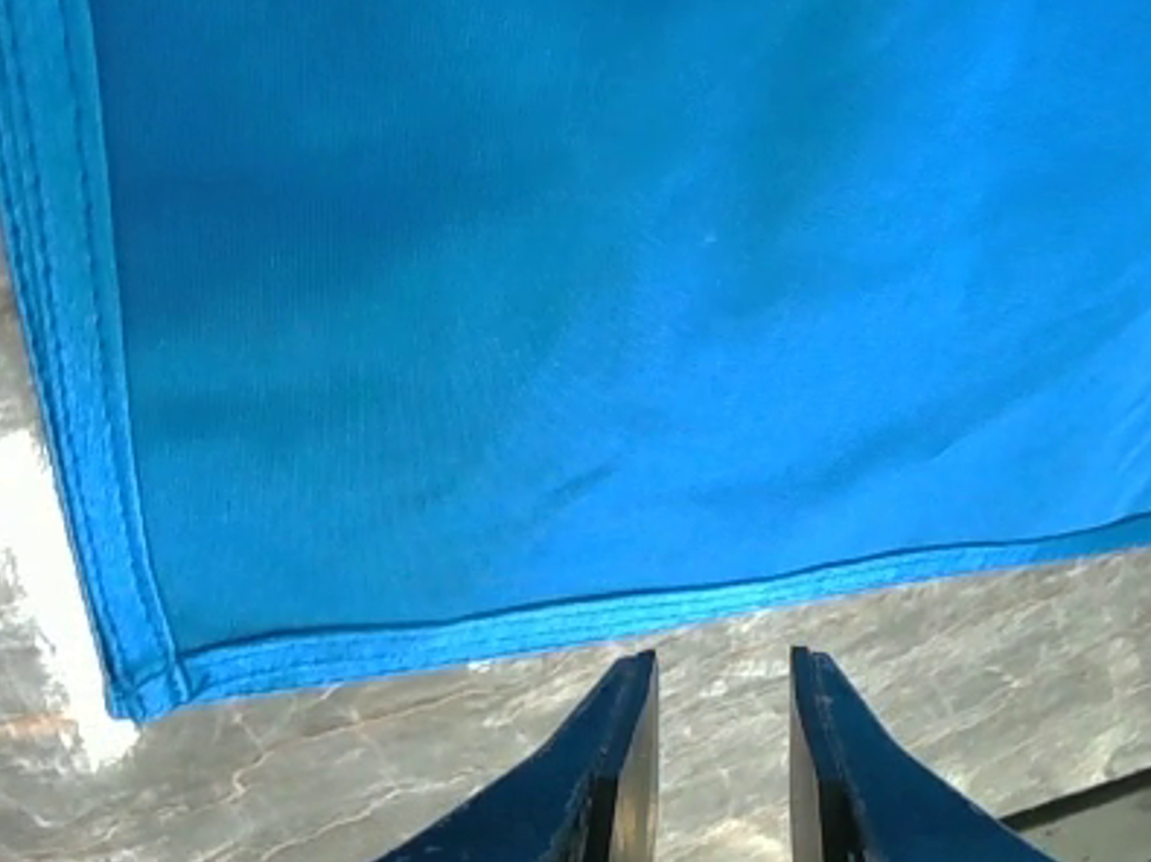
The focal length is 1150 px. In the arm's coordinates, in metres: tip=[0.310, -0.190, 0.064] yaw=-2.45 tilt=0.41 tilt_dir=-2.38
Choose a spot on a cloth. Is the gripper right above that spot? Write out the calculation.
Cloth: at (552, 234)
Where the gripper would land: (584, 404)
Error right in the picture: about -0.002 m
Error up in the picture: about 0.033 m
Picture right, in the arm's axes = (cos(yaw), sin(yaw)) = (cos(-2.45), sin(-2.45)) = (-0.770, -0.638)
Picture up, in the arm's axes = (-sin(yaw), cos(yaw)) = (0.638, -0.770)
Move = error right * picture right + error up * picture up = -0.002 * (-0.770, -0.638) + 0.033 * (0.638, -0.770) = (0.023, -0.024) m
Target = tip + move = (0.310, -0.190) + (0.023, -0.024) = (0.333, -0.214) m
Length of the move = sqrt(0.023^2 + (-0.024)^2) = 0.033 m
Lined up (within 0.02 m)? 0.033 >= 0.02, so no
